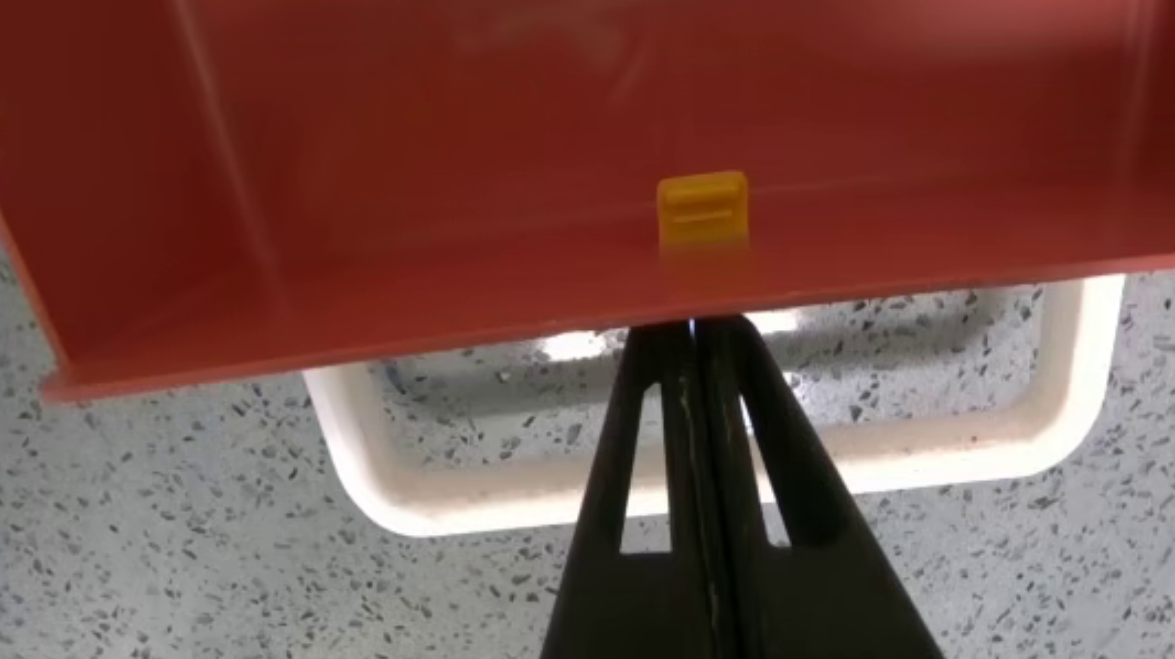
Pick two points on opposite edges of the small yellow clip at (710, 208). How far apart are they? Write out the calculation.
Actual size: about 1.4 cm
Edge pixels: (660, 211), (746, 206)
Size in the image = sqrt((746 - 660)^2 + (211 - 206)^2) = 86 px
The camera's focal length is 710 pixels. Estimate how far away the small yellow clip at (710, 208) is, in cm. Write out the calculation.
Distance = focal length * actual size / size in the image = 710 * 1.4 / 86 = 11.6 cm
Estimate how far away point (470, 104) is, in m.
0.146
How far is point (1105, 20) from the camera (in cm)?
14.1
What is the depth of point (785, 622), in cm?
6.8
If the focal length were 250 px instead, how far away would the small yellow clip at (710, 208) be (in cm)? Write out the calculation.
Distance = focal length * actual size / size in the image = 250 * 1.4 / 86 = 4.1 cm
